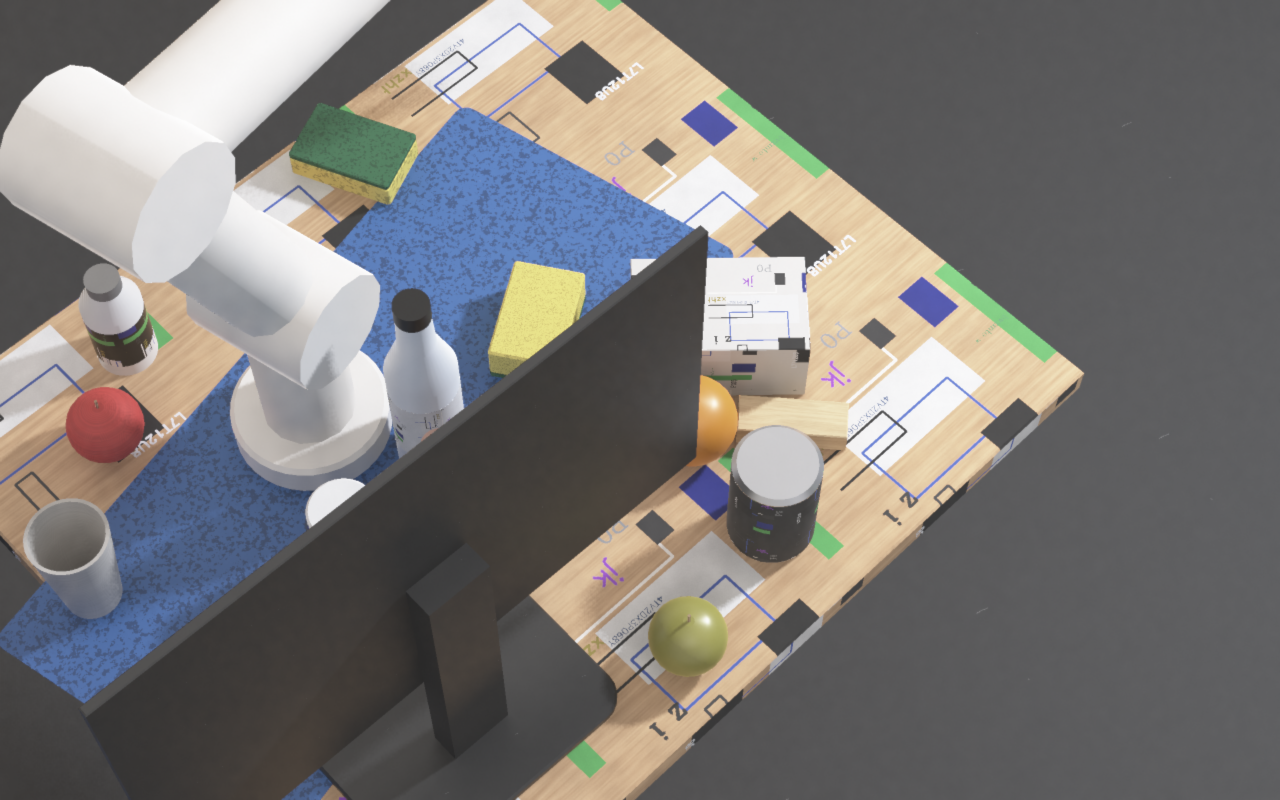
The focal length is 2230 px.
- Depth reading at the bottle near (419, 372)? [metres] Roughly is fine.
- 1.8 meters
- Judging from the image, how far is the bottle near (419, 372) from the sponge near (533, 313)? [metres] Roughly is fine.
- 0.2 meters
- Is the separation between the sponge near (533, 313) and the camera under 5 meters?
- Yes
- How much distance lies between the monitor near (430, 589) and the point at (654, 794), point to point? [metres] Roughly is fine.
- 1.2 meters
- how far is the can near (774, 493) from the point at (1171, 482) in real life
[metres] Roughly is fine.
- 1.2 meters
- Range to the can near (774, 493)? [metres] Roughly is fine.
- 1.8 meters
